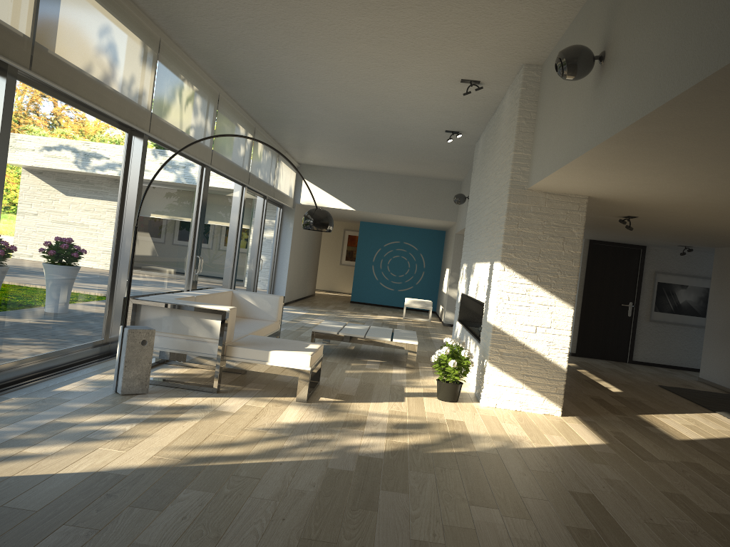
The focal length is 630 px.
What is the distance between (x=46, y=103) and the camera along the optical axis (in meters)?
4.48

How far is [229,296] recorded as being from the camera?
6.89 metres

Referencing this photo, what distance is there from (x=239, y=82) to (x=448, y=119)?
2.59m

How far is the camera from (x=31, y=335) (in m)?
4.64

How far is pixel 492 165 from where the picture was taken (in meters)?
6.97

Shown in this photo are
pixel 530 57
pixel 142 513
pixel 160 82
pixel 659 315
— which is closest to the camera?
pixel 142 513

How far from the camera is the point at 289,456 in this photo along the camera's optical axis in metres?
3.59

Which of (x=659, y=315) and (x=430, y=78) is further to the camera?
(x=659, y=315)

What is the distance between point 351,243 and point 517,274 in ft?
50.1

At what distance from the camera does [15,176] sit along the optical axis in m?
4.23

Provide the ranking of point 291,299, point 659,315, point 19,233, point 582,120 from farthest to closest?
1. point 291,299
2. point 659,315
3. point 19,233
4. point 582,120

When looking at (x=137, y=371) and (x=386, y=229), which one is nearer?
(x=137, y=371)

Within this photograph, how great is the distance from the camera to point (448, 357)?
5.63 m

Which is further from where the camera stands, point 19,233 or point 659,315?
point 659,315

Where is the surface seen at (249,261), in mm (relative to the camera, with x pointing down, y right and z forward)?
(-63, -1995, 10953)

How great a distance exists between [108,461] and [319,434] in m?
1.37

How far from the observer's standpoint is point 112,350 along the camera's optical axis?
5.84 meters

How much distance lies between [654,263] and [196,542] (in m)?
9.67

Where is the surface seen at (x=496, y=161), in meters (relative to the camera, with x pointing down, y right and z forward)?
(-1.09, 1.38, 6.63)

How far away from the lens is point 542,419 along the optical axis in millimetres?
5334

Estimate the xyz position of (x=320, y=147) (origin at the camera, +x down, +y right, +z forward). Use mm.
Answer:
(-2080, -787, 11172)

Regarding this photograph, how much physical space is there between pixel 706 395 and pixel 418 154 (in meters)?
5.59

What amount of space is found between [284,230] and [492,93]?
24.9ft
